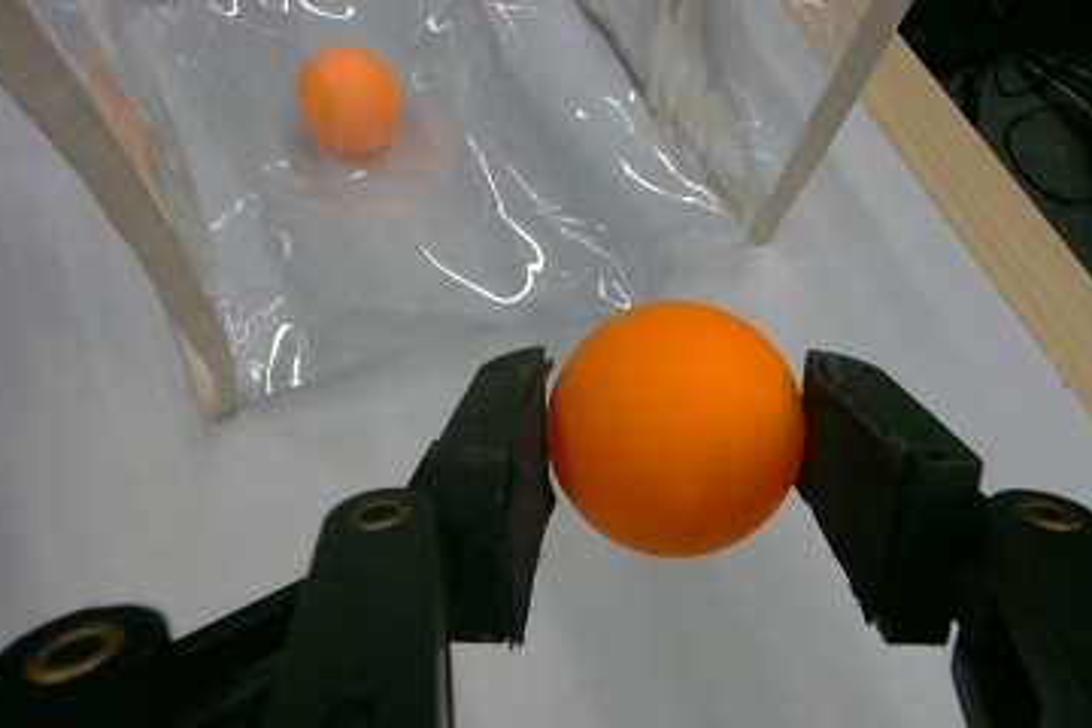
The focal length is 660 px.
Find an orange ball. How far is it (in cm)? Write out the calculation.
Location: (347, 83)
Edges: (350, 47), (350, 153)
Size in the image = 153 - 47 = 106 px
Physical size: about 4.0 cm
Distance from the camera = focal length * physical size / size in the image = 660 * 4.0 / 106 = 24.9 cm
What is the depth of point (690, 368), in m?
0.080
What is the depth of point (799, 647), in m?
0.235
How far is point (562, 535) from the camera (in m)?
0.233
